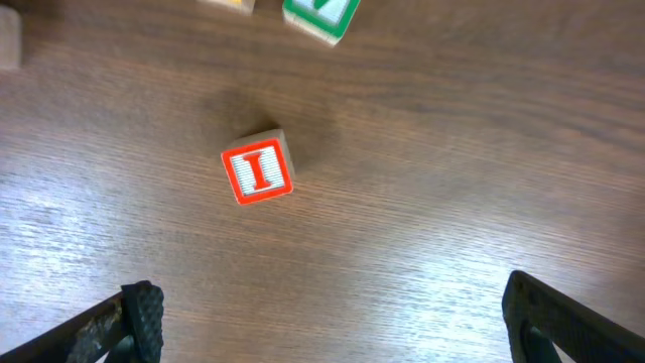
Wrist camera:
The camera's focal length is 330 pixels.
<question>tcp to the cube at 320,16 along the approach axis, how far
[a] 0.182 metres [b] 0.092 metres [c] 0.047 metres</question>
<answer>[b]</answer>
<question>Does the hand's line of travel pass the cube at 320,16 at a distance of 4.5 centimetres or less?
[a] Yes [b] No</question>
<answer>[b]</answer>
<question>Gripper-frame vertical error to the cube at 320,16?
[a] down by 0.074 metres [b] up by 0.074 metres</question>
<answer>[b]</answer>
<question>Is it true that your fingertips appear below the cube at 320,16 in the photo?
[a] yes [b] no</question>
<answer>[a]</answer>
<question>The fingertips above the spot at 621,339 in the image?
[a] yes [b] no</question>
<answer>[a]</answer>
